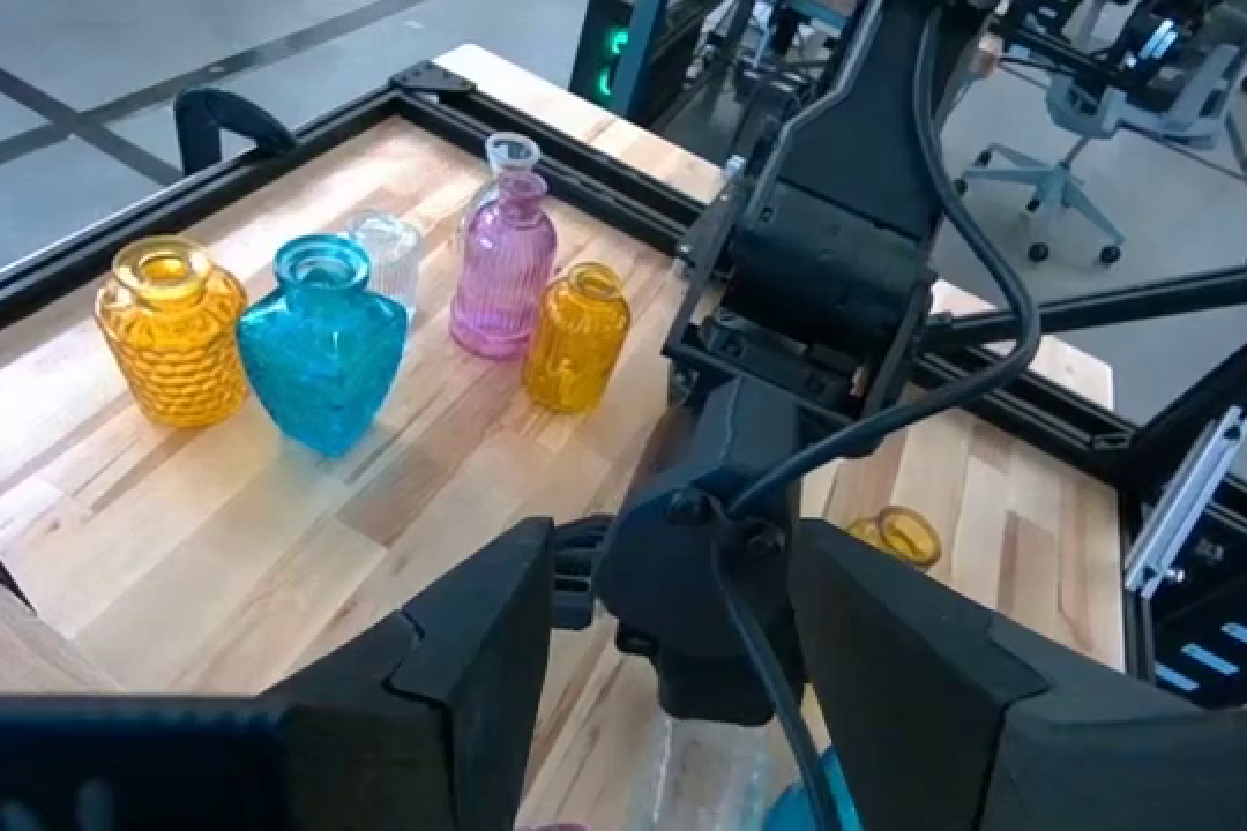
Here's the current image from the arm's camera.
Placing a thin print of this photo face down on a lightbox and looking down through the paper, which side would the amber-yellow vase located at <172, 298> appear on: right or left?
right
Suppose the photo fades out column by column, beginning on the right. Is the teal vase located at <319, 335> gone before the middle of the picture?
no
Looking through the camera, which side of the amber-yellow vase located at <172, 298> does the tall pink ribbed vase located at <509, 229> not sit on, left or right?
left
